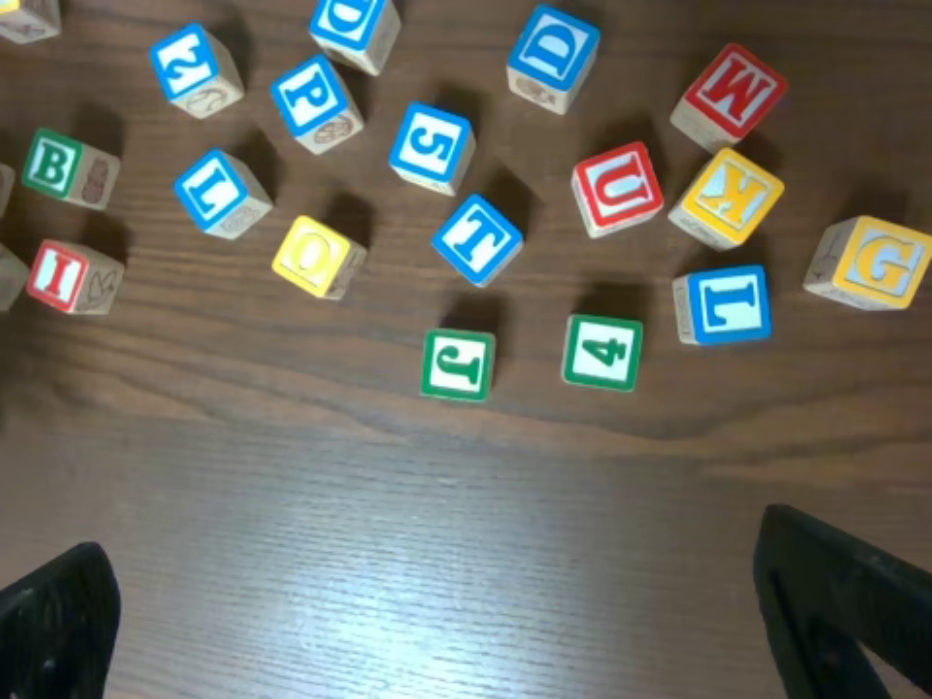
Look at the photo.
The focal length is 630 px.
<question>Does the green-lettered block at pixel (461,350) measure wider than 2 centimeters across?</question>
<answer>yes</answer>
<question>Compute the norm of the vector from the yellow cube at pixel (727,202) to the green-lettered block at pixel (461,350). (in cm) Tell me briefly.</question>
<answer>Just about 12.7 centimeters.</answer>
